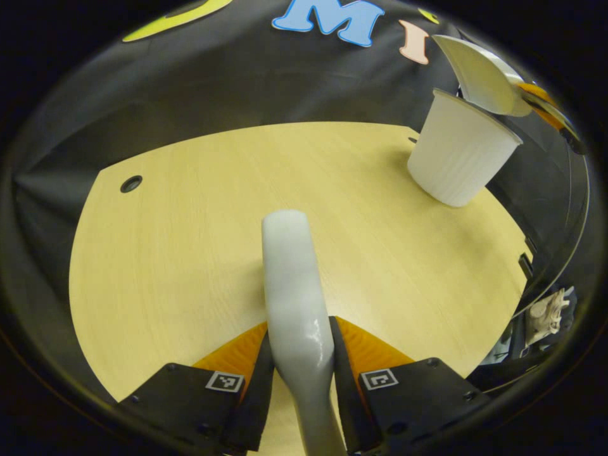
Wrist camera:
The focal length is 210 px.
the black booth cloth at [243, 88] depth (from camera) (mm): 396
sensor-to-bin at [458, 152] distance (mm): 313
measured distance the black booth cloth at [243, 88] to the wooden desktop at [180, 253] (mm): 481
closer to camera (the wooden desktop at [180, 253] vs point [456, 242]): wooden desktop at [180, 253]
Euclidean distance the bin at [458, 152] to point [252, 190] (mm): 448
point [380, 223] depth estimate (mm): 357
